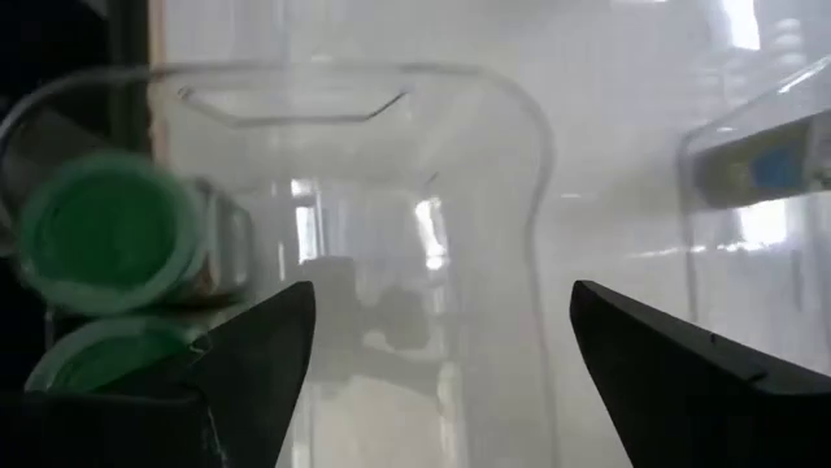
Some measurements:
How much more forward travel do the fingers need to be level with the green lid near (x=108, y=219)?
1.0 centimeters
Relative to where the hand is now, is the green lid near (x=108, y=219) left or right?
left
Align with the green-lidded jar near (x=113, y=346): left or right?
left
